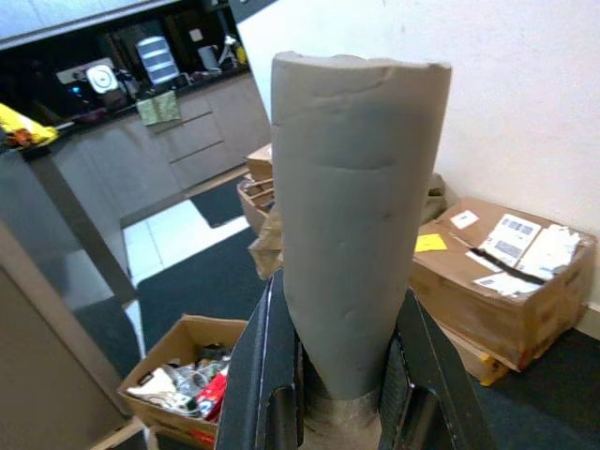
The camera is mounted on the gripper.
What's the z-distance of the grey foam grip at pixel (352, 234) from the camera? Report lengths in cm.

5.8 centimeters.

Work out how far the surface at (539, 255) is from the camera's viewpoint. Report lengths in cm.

90.4 centimeters.

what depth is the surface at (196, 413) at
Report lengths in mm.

1001 millimeters.

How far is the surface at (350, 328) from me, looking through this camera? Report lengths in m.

0.065 meters.

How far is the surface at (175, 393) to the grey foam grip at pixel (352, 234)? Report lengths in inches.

47.4 inches.

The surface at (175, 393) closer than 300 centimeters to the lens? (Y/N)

Y.

